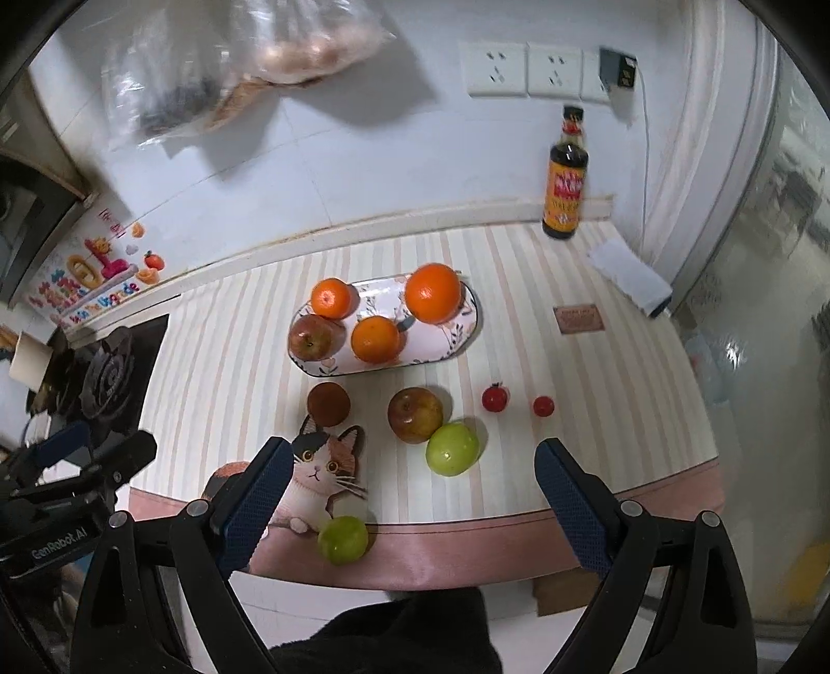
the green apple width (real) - 59 millimeters.
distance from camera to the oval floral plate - 424 millimeters.
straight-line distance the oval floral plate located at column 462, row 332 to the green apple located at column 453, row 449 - 165 millimeters.
